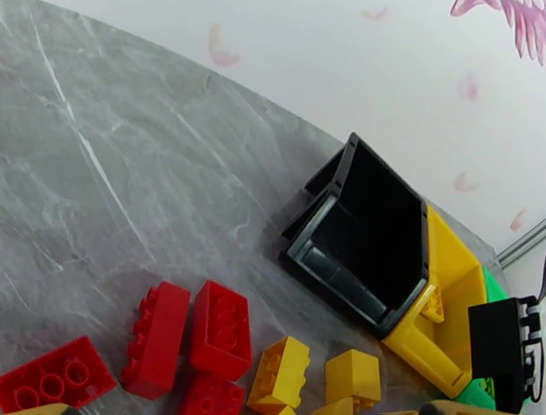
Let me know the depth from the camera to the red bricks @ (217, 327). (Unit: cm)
22.4 centimeters
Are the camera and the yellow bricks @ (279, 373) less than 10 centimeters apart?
no
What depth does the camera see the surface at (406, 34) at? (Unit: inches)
18.2 inches
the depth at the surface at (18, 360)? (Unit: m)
0.164 meters
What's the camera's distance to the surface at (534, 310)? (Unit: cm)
17.0 centimeters
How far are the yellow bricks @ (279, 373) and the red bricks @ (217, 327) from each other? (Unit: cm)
5.1 centimeters
